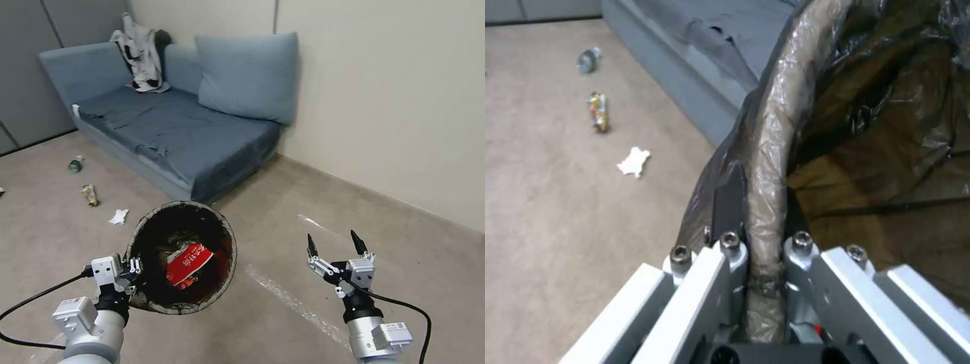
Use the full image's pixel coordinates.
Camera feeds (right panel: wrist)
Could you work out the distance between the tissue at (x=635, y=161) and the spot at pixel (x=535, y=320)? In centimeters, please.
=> 41.7
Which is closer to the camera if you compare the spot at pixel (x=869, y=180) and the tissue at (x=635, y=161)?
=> spot at pixel (x=869, y=180)
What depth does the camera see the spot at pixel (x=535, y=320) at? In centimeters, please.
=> 49.3
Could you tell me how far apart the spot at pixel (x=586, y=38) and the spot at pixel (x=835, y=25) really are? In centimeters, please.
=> 155.1
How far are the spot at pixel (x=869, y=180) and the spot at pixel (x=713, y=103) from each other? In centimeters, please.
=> 64.8
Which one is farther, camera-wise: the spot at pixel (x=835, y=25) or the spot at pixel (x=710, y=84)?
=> spot at pixel (x=710, y=84)
